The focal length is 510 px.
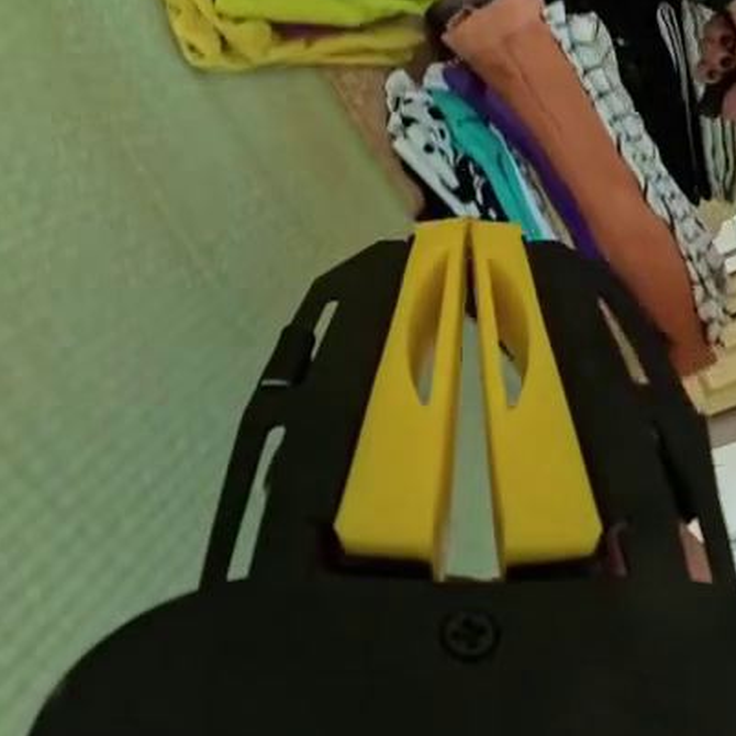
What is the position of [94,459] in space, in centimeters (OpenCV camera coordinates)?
(-9.7, 3.5, 17.4)

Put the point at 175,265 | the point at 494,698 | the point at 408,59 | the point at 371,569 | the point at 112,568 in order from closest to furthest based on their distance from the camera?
the point at 494,698 < the point at 371,569 < the point at 112,568 < the point at 175,265 < the point at 408,59

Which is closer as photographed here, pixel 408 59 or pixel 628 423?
pixel 628 423

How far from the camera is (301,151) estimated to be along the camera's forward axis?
324 mm

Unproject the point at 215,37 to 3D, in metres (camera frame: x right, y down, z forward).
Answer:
(-0.097, -0.182, 0.255)

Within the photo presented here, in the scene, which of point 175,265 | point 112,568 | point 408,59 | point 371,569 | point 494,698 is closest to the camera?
point 494,698

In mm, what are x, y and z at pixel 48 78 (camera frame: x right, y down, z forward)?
(-153, -119, 190)

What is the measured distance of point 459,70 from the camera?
1.204 feet

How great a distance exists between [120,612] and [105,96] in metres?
0.218

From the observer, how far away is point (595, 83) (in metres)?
0.340

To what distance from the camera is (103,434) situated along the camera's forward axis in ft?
0.591

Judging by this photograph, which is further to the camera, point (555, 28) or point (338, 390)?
point (555, 28)

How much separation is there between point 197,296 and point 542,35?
0.313 meters

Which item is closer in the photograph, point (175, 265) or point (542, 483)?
point (542, 483)

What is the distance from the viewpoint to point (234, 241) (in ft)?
0.853

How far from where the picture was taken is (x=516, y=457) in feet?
0.246

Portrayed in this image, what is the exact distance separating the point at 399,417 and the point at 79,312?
160 mm

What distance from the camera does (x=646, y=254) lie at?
1.276 feet

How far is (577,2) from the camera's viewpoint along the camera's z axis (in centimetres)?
56.7

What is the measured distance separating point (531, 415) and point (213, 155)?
24.6 cm

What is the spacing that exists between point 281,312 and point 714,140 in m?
0.700

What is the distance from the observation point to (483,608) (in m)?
0.057

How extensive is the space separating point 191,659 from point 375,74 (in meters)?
0.489
